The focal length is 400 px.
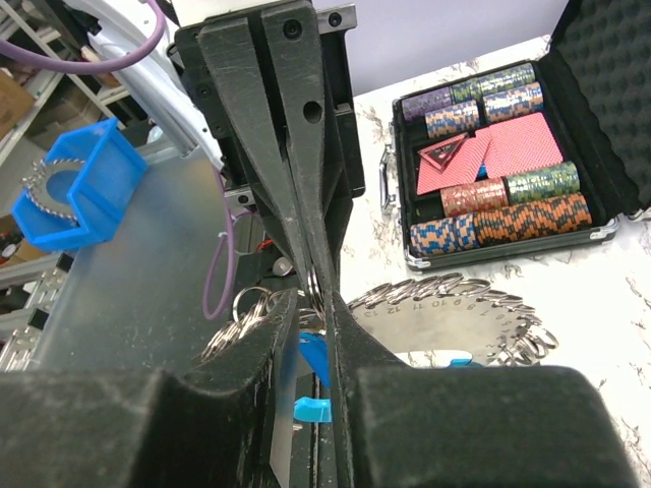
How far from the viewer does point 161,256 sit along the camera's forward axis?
0.662 m

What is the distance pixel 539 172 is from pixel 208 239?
1.559ft

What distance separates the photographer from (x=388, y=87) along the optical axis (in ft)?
2.253

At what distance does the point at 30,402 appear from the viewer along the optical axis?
0.033 metres

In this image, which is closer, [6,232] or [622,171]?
[622,171]

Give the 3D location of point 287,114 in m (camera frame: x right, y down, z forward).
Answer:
(-0.017, -0.055, 0.165)

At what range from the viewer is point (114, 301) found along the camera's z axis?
646 millimetres

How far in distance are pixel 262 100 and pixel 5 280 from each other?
85.6cm

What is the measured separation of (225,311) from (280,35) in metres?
0.439

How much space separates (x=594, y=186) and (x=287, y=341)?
414 millimetres

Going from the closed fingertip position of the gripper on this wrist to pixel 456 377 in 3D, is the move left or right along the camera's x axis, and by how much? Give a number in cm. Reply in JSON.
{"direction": "right", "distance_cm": 1.7}

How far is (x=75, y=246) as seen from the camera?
75.1cm

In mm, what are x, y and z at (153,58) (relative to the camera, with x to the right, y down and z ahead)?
(-187, -201, 422)

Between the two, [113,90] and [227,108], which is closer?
[227,108]

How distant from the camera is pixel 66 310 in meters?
0.683

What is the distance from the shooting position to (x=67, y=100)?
7.731ft

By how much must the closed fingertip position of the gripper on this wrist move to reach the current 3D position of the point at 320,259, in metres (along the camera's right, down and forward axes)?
(0.003, -0.014, 0.013)

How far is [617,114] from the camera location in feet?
1.338

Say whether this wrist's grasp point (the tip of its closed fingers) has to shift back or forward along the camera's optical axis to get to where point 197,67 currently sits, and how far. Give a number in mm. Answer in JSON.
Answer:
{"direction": "forward", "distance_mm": 24}

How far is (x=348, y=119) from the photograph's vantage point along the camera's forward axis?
19.7cm

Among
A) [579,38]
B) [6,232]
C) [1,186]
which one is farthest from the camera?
[1,186]

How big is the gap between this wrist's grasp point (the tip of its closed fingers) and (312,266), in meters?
0.018

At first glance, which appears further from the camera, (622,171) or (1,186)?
(1,186)

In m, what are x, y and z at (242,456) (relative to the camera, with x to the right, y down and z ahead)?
(-0.013, 0.032, 0.059)

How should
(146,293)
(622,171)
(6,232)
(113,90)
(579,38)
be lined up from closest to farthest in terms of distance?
(622,171)
(579,38)
(146,293)
(6,232)
(113,90)

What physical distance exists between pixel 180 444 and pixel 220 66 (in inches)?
6.01

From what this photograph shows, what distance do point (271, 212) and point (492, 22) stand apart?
608 mm
